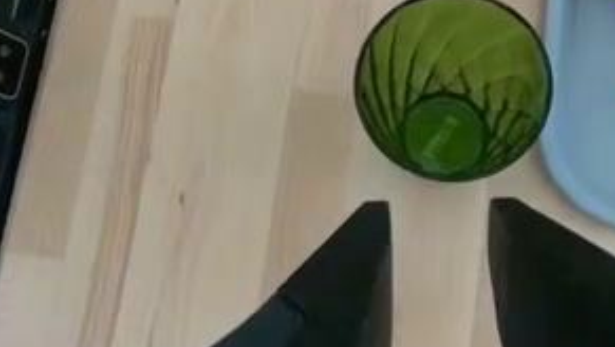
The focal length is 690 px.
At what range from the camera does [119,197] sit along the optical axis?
1.608 ft

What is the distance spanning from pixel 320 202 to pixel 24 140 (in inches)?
8.68

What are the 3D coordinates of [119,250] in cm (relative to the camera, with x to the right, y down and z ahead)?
(-12.7, 5.2, 48.5)

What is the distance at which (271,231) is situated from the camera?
1.536 ft

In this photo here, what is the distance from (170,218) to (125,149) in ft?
0.20

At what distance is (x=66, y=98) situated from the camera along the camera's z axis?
508 millimetres

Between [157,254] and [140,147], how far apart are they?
7.6cm

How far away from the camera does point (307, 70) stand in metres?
0.48

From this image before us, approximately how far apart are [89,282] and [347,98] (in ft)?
0.71

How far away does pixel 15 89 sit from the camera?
496 mm

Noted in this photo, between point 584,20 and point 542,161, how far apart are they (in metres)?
0.10

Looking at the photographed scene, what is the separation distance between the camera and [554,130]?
1.394 ft

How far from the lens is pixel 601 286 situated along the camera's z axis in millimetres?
73

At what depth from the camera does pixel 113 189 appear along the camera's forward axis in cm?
49.2

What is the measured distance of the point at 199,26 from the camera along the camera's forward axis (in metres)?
0.50

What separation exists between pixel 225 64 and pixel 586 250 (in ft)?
1.39

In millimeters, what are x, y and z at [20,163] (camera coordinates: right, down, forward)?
(-203, -8, 507)

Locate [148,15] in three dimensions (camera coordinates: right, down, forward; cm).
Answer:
(-11.5, -11.6, 50.5)
